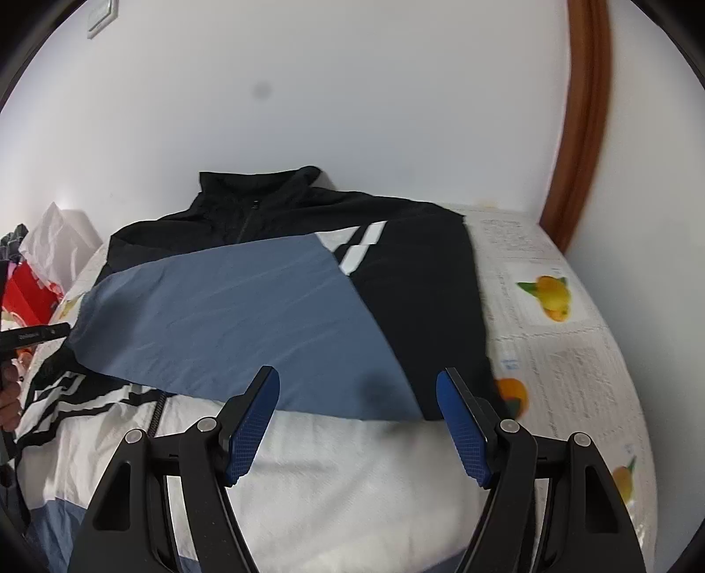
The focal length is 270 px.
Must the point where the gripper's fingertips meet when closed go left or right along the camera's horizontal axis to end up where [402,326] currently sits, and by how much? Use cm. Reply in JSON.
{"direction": "right", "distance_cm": 3.3}

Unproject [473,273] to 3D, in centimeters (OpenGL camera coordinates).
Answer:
(12.0, 2.5, -26.8)

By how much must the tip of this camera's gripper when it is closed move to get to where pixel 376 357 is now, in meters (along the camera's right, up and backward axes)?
(0.011, -0.006, -0.065)

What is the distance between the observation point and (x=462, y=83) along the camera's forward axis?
28.0cm

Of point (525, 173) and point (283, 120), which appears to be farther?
point (525, 173)

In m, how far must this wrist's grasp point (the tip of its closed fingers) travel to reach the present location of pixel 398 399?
0.060

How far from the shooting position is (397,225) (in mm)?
329

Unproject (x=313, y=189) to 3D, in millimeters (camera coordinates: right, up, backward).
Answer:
(-65, 157, -371)

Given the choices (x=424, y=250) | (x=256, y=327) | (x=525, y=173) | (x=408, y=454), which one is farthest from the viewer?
(x=525, y=173)

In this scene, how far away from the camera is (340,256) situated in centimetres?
27.8

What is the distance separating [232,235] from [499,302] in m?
0.352

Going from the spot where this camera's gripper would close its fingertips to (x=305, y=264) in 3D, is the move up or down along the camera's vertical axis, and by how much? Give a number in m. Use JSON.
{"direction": "up", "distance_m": 0.071}

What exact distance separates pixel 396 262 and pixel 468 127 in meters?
0.266

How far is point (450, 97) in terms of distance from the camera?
29.9 cm

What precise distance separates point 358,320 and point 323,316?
3.0 cm

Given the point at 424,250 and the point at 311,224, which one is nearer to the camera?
the point at 424,250

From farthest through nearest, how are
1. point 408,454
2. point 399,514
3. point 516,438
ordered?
point 408,454 → point 399,514 → point 516,438

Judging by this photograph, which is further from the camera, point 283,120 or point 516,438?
point 283,120

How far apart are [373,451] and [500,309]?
0.632 ft

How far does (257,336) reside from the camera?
0.218m

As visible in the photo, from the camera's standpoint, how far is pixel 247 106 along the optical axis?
30.3cm

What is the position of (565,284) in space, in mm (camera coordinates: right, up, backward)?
(273, 19, -285)

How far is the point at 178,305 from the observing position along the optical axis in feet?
0.820

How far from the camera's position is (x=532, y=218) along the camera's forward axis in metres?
0.436

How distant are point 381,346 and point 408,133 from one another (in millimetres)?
318

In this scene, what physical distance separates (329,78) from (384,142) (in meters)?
0.127

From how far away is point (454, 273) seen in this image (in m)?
0.260
